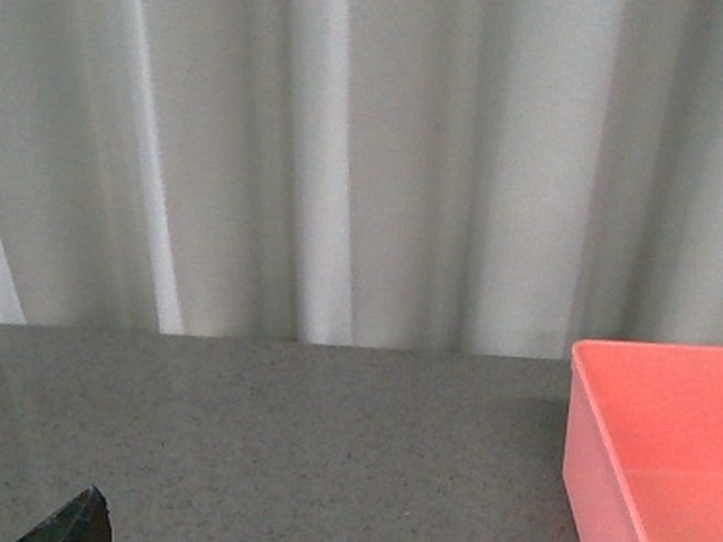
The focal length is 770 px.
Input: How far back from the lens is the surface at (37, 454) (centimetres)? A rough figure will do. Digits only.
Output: 56
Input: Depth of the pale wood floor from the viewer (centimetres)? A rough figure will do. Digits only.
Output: can't see any pale wood floor
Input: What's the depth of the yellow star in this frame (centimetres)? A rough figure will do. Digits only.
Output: yellow star not visible
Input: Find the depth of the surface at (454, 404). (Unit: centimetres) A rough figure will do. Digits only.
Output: 63
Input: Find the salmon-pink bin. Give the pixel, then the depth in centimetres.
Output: (708, 535), 49 cm
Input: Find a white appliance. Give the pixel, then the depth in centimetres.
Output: not in frame
